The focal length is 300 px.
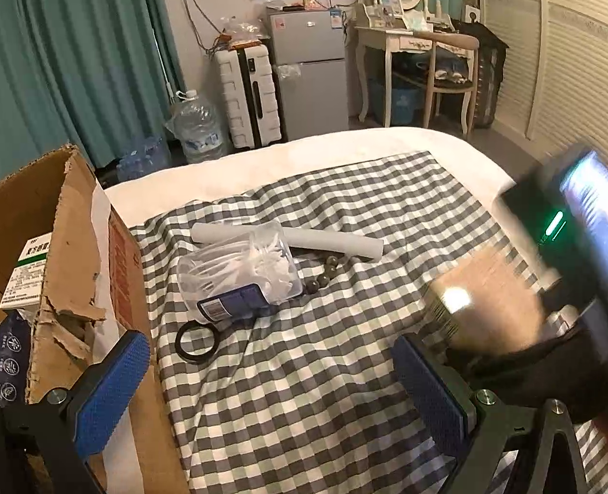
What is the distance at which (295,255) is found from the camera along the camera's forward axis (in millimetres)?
285

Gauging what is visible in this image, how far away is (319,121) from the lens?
1.584 metres

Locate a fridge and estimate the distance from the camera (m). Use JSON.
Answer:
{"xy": [309, 74], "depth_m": 1.371}

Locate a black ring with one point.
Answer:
[196,346]

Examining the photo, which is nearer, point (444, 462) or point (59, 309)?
point (59, 309)

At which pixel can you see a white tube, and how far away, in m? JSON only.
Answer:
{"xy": [330, 242], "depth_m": 0.275}

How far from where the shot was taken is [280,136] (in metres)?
1.589

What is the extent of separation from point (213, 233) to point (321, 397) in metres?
0.184

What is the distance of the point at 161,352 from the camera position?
0.210 metres

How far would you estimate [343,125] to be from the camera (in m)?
1.656

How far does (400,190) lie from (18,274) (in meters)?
0.396

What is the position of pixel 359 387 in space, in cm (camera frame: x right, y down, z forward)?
(4.2, 10.0, 19.5)

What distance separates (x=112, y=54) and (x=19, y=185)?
183.2cm

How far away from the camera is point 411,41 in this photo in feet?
4.154

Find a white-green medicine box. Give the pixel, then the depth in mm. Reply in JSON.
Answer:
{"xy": [27, 276], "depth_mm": 150}

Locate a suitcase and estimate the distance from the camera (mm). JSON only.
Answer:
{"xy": [246, 98], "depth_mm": 1369}

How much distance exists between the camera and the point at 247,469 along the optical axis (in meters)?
0.159

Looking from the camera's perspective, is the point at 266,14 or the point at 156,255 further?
the point at 266,14

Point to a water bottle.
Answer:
[198,127]

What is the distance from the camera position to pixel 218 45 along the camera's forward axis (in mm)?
1342

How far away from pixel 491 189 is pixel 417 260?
18.1cm

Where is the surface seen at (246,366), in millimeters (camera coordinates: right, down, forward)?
(-42, 91, 211)

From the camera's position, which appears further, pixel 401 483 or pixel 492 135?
pixel 492 135
